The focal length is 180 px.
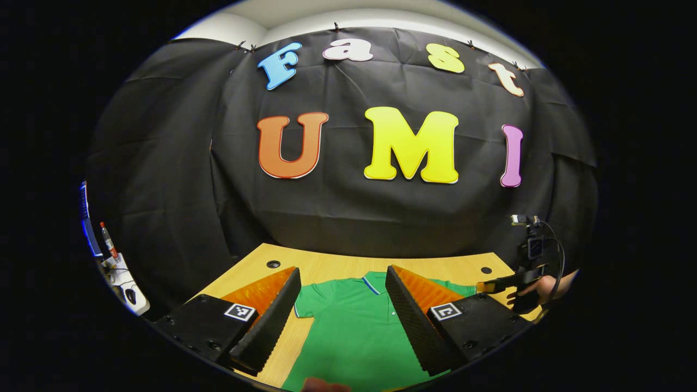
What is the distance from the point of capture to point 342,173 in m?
0.583

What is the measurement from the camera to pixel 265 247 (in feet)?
2.151

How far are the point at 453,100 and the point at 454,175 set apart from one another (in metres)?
0.333

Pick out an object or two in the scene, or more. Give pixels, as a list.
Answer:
- shirt (348, 332)

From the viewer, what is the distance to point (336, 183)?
0.593m

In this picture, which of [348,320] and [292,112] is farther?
[292,112]

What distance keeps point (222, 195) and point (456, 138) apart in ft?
3.218

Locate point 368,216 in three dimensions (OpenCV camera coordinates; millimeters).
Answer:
(78, 65, 600)

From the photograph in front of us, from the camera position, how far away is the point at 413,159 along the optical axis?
0.532 meters

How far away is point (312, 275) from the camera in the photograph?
50.4 cm

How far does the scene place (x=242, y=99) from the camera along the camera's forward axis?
552 mm

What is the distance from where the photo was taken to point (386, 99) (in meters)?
0.503

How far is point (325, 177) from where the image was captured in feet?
1.965

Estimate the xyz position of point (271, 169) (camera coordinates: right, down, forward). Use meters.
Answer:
(-0.290, -0.134, 0.624)

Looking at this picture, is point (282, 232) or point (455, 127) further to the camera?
point (282, 232)

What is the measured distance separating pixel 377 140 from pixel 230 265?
944 mm

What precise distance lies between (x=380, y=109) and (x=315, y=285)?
2.199 ft
